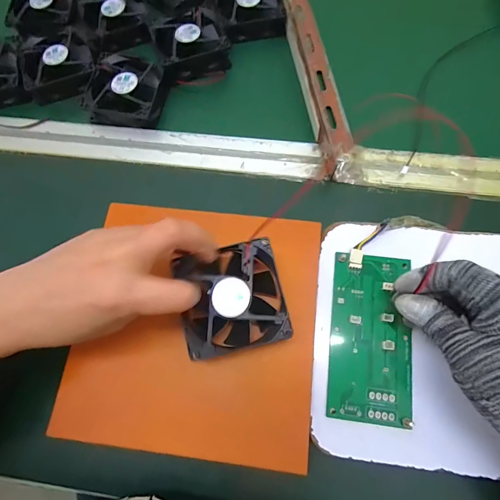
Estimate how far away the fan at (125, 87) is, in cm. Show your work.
Endpoints: (86, 90), (169, 89)
Physical size ≈ 9.4 cm
Size in pixels = √((169 − 86)² + (90 − 89)²) = 83 px
Focal length ≈ 340 px
Distance from the camera = focal length × physical size / size in pixels = 340 × 9.4 / 83 = 38.5 cm
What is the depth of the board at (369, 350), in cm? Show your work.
Endpoints: (378, 256), (369, 423)
Physical size ≈ 13.8 cm
Size in pixels = √((378 − 369)² + (423 − 256)²) = 167 px
Distance from the camera = focal length × physical size / size in pixels = 340 × 13.8 / 167 = 28.1 cm
